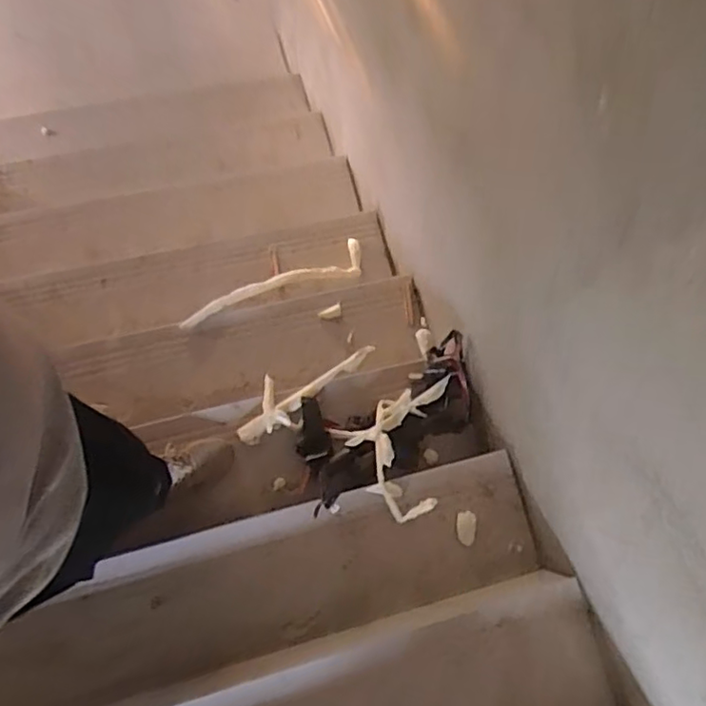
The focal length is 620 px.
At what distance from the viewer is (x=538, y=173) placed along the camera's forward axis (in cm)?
158.5

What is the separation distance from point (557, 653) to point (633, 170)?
101.6 cm

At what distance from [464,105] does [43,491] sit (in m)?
1.361

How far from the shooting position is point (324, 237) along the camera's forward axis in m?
1.882

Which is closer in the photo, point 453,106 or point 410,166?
point 453,106

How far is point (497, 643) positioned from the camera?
1167mm

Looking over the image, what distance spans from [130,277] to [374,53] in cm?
93.0

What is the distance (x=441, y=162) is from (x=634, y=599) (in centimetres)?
120.7

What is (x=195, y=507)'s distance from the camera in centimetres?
136.1

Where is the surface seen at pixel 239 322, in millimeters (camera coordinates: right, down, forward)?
(-301, -81, 1634)

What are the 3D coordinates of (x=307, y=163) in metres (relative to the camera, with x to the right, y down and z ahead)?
(-0.153, -0.640, 2.109)

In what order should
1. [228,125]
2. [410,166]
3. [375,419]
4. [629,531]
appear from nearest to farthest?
[629,531]
[375,419]
[410,166]
[228,125]

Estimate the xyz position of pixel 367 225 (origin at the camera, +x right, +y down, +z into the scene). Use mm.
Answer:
(45, -390, 1918)

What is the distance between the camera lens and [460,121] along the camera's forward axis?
1619 millimetres

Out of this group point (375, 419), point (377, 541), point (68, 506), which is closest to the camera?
point (68, 506)

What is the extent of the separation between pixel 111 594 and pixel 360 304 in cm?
93.9

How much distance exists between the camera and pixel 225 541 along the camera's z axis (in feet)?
4.229

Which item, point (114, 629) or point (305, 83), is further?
point (305, 83)

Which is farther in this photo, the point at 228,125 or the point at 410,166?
the point at 228,125

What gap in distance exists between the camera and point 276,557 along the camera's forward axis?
4.207 ft

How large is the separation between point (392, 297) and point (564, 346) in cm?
64.5

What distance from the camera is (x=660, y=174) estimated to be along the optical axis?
133.6cm

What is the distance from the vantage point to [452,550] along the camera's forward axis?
1.324m
